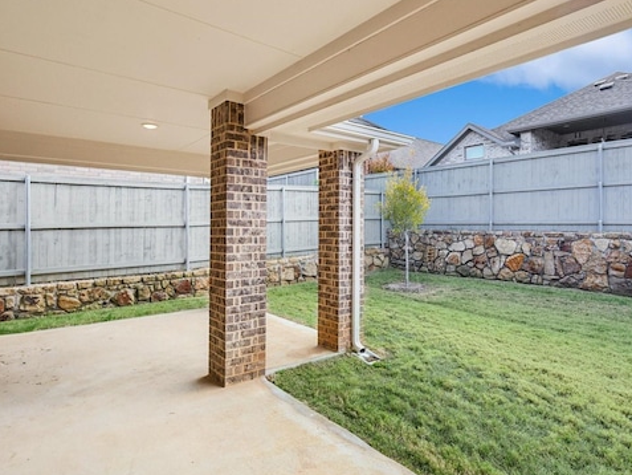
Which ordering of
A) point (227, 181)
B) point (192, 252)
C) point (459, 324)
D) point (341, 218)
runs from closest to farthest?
point (227, 181), point (341, 218), point (459, 324), point (192, 252)

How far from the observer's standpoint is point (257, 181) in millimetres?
3667

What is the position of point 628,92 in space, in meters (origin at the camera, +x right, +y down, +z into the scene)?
(9.46, -4.39, 10.95)

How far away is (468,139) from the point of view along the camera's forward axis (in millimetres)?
15609

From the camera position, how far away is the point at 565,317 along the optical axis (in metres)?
5.54

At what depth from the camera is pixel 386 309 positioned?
20.9ft

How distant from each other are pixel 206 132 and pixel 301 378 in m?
2.99

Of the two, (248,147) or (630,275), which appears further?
(630,275)

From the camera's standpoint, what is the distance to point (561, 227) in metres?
8.10

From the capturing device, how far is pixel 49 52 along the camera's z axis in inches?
104

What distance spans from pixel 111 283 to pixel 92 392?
3.94 m

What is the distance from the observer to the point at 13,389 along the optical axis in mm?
3698

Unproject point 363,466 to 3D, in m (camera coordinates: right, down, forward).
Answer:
(0.29, 1.38, 2.35)

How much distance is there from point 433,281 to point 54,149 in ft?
24.6

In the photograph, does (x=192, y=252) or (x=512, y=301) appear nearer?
(x=512, y=301)

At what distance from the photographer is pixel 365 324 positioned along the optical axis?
546cm

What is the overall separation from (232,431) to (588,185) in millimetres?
8289

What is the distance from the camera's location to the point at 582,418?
2.77 m

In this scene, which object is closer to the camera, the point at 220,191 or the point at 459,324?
the point at 220,191

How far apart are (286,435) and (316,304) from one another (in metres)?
4.22

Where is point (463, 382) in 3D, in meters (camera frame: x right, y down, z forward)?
(1.35, 1.32, 3.46)

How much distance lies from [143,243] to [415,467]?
21.7 ft

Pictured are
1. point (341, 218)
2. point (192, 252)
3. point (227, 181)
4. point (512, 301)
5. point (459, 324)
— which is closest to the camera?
point (227, 181)
